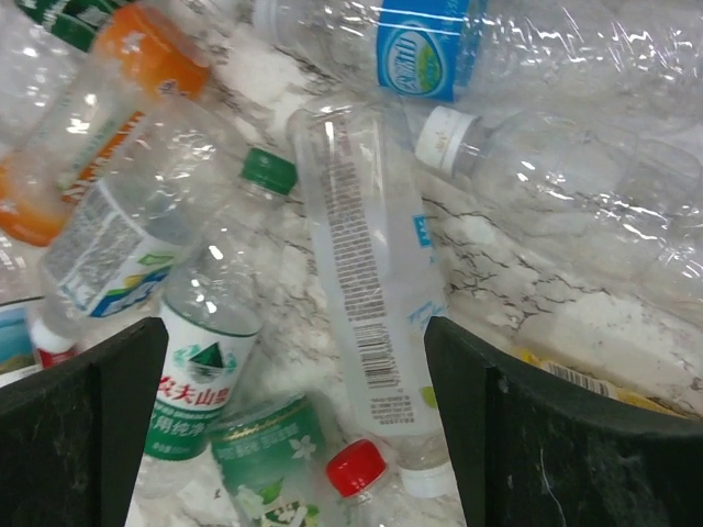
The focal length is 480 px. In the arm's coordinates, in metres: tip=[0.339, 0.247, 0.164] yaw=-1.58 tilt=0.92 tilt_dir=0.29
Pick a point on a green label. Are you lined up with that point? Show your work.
Green label: pixel (76, 21)
Going straight down, the gripper lands at: (363, 302)
Gap right in the image ≈ -0.191 m
Gap up in the image ≈ 0.175 m
Image right, in the arm's axes = (cos(yaw), sin(yaw)) = (cos(-1.58), sin(-1.58)) = (-0.009, -1.000)
Image up, in the arm's axes = (-sin(yaw), cos(yaw)) = (1.000, -0.009)
Move = gap right * image right + gap up * image up = -0.191 * (-0.009, -1.000) + 0.175 * (1.000, -0.009) = (0.177, 0.189) m
Target = tip + move = (0.339, 0.247) + (0.177, 0.189) = (0.516, 0.436) m
Distance to move = sqrt(0.177^2 + 0.189^2) = 0.259 m
Lined up (within 0.02 m)? 0.259 >= 0.02, so no
